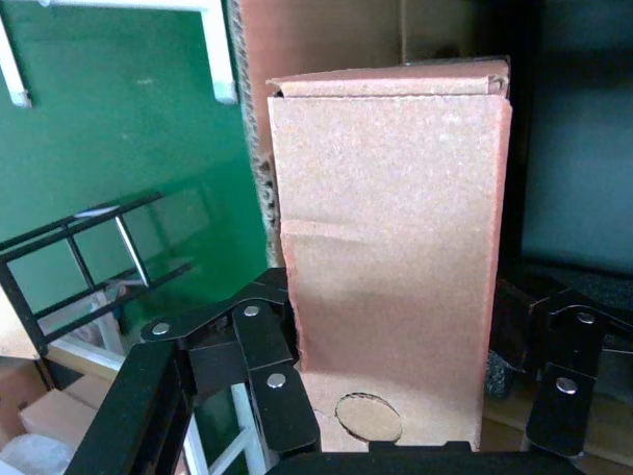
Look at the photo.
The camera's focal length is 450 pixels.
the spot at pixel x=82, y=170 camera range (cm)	194
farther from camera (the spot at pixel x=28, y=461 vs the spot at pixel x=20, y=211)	spot at pixel x=20, y=211
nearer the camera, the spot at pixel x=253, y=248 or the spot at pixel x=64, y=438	spot at pixel x=64, y=438
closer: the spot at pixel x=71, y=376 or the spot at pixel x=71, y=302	spot at pixel x=71, y=376
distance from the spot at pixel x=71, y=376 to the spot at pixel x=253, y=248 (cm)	74
